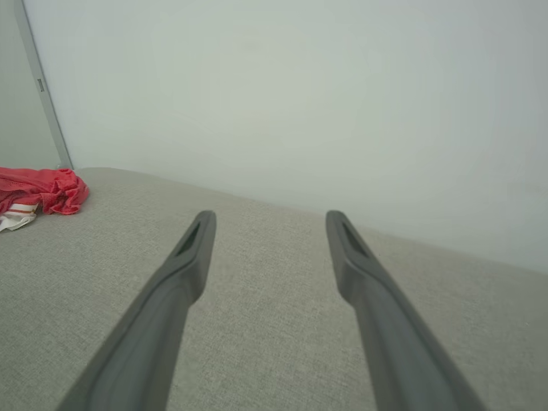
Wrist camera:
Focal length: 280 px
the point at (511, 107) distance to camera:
42.9 centimeters
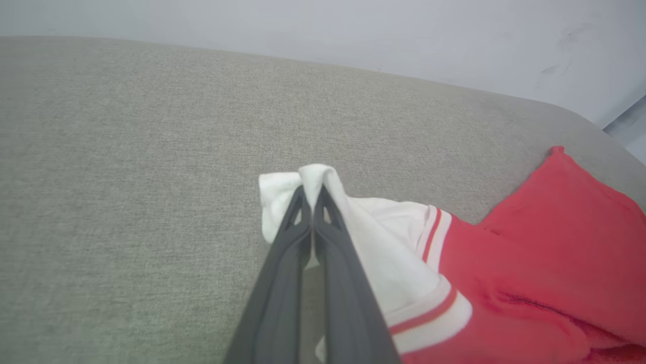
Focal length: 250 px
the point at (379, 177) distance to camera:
20.8 centimeters
